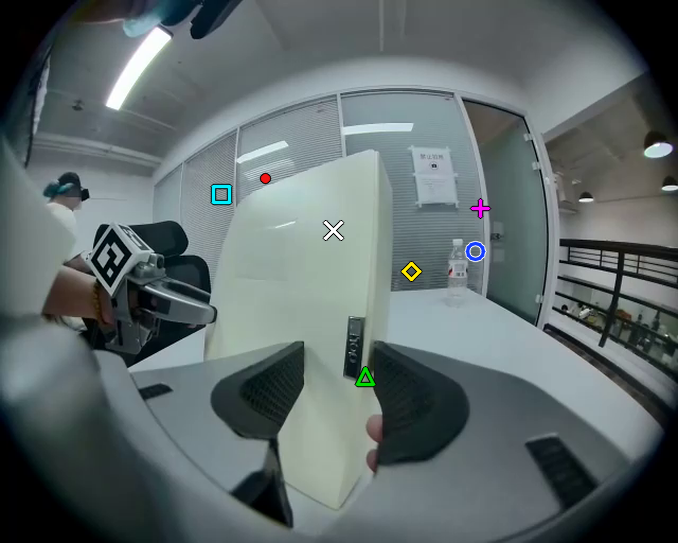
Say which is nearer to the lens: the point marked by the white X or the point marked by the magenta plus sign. point marked by the white X
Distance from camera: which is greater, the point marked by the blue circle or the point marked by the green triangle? point marked by the blue circle
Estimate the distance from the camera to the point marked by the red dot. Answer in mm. 1266
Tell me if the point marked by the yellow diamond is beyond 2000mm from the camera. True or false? false
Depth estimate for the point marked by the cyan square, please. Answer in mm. 1377
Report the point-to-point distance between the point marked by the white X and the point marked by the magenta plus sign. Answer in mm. 1487
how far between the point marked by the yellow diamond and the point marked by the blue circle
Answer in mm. 561
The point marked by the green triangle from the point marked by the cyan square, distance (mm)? 1997
